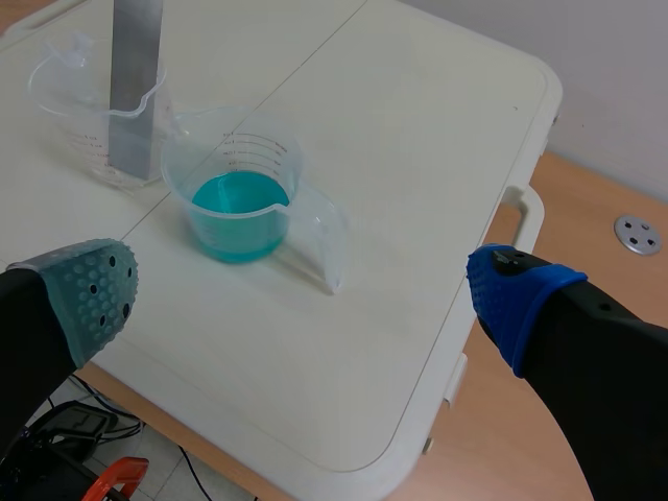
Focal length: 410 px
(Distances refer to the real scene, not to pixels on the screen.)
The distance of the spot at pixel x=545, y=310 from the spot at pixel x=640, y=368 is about 24mm.
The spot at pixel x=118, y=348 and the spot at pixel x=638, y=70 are 738mm apart.
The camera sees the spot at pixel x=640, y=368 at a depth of 63mm.
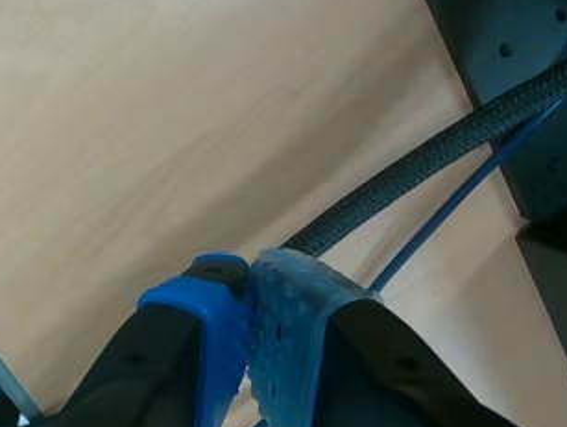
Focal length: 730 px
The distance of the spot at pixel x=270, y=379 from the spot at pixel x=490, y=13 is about 251mm.
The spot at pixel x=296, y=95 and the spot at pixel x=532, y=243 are 132mm apart.
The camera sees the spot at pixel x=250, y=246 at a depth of 322mm.
